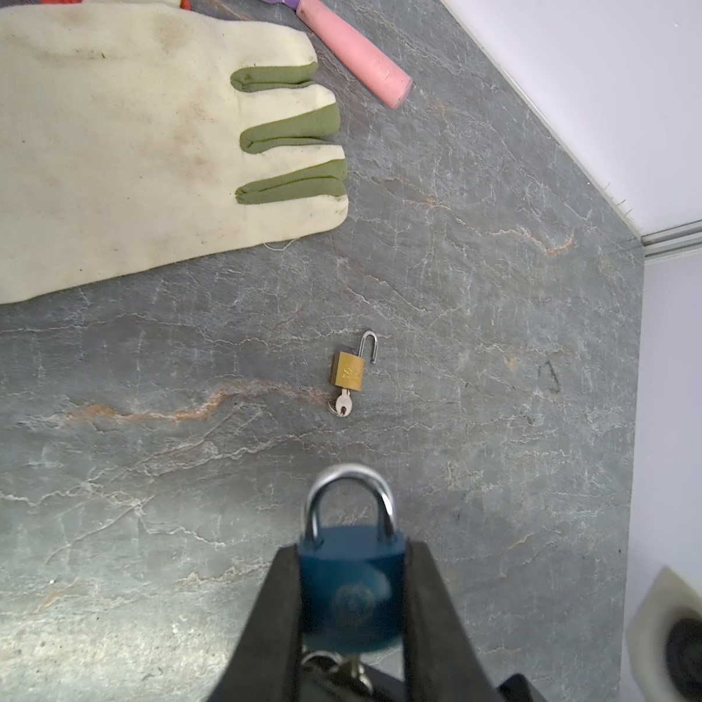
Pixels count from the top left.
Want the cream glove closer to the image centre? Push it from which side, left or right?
left
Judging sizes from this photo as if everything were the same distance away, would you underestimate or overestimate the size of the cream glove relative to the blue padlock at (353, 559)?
underestimate
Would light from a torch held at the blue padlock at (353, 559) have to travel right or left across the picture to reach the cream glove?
left
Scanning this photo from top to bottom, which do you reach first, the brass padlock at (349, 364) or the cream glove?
the cream glove
